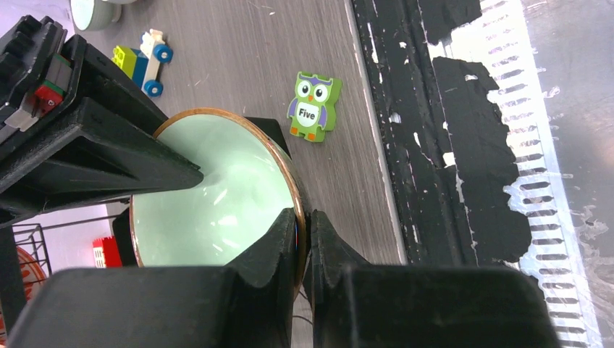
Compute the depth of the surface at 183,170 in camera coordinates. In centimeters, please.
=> Estimated at 17.7 cm.
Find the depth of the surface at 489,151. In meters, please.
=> Somewhere near 0.254 m.
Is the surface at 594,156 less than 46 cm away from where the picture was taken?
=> Yes
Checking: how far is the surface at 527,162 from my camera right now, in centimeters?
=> Somewhere near 23.9 cm.
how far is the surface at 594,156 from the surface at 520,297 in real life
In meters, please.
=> ~0.257 m
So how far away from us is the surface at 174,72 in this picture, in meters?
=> The surface at 174,72 sits about 0.517 m away.
